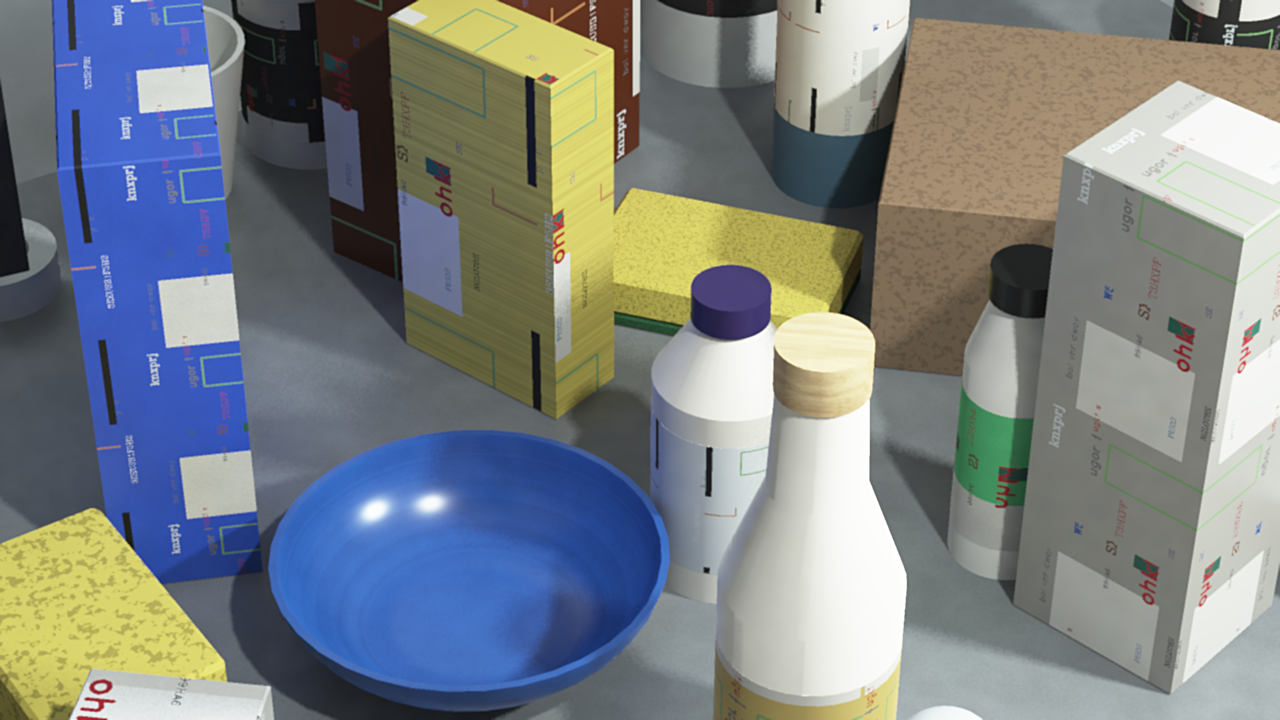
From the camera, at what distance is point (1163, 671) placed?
103.7 centimetres

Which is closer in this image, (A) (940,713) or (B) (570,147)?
(A) (940,713)

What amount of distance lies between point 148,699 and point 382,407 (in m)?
0.269

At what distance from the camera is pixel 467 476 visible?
1.107 meters

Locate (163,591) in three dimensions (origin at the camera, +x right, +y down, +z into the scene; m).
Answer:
(-0.176, 0.085, 1.025)

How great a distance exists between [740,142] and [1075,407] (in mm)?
379

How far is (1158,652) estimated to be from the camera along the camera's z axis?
3.395ft

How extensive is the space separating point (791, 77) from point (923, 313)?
15.2cm

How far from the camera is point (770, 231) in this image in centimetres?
124.3

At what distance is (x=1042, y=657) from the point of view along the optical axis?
1.057m

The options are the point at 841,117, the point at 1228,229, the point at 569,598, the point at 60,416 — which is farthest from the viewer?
the point at 841,117

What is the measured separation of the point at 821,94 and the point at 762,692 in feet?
1.484

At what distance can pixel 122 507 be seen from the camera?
106.2 centimetres

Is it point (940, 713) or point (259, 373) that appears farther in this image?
point (259, 373)

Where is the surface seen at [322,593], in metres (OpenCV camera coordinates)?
(-0.121, 0.089, 1.063)

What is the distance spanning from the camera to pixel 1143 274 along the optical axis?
95.6 centimetres

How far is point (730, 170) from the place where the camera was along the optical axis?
4.363 ft

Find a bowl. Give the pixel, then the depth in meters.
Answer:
(469, 568), 1.091 meters
